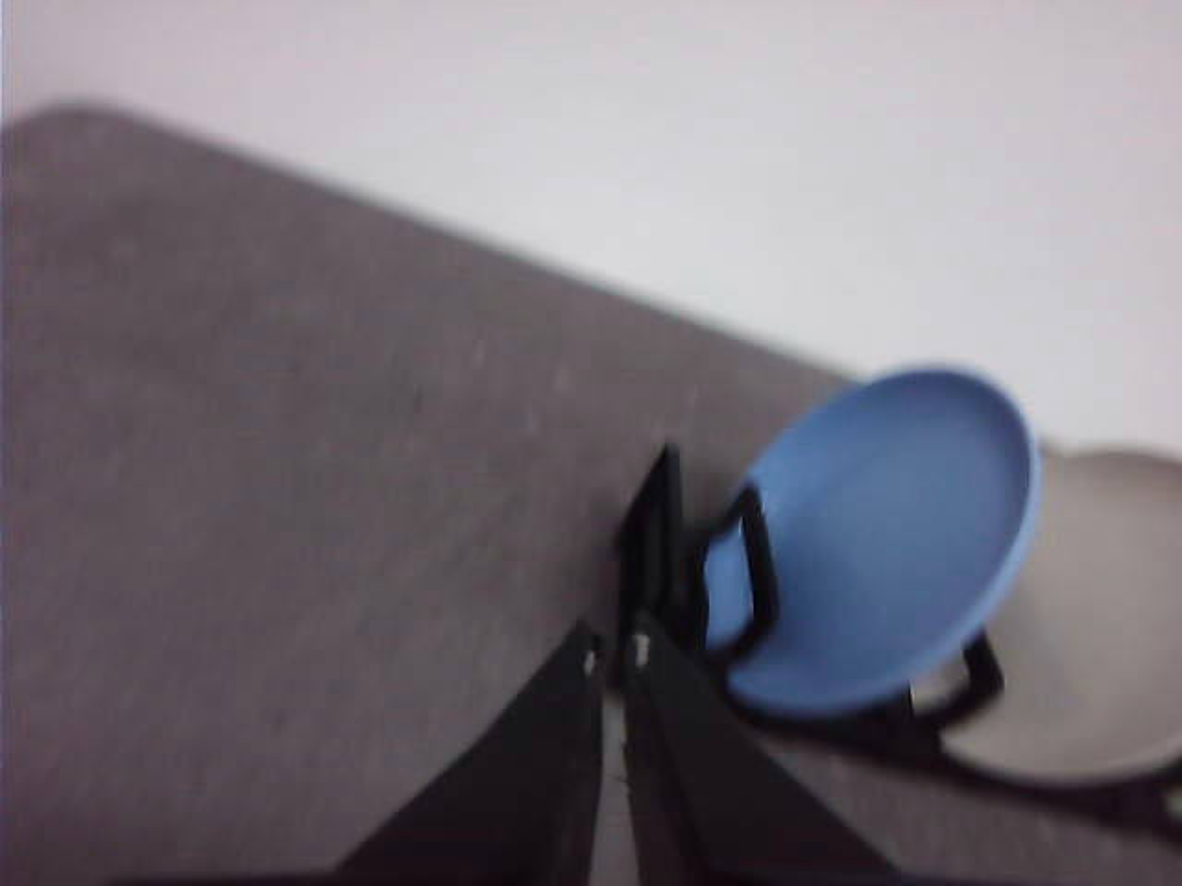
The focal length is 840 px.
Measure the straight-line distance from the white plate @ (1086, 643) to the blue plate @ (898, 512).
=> Around 122mm
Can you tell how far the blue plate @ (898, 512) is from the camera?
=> Around 439mm
